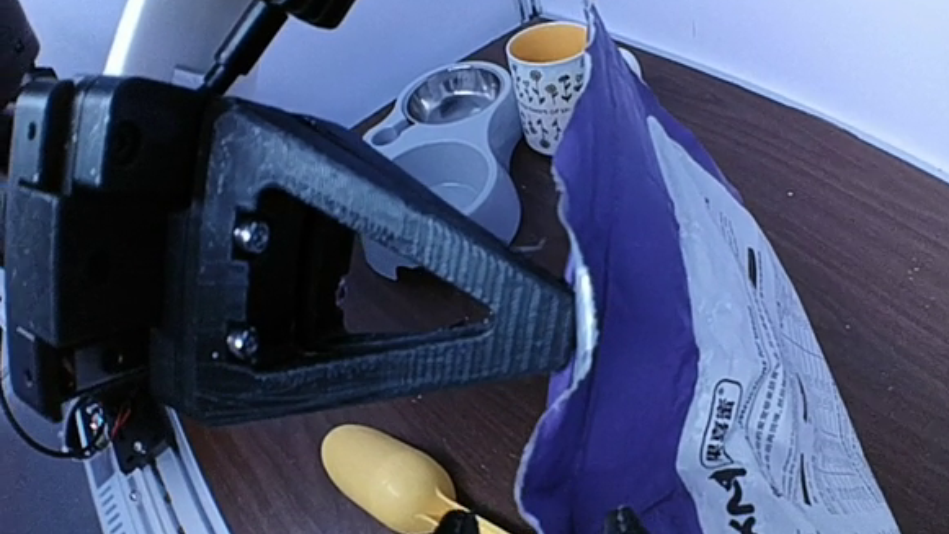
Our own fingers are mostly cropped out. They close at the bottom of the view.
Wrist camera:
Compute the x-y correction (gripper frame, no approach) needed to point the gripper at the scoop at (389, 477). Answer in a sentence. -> It's 9.7 cm left and 19.7 cm down in the gripper's frame.
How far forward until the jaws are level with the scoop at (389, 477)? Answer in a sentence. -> It's 18.3 cm.
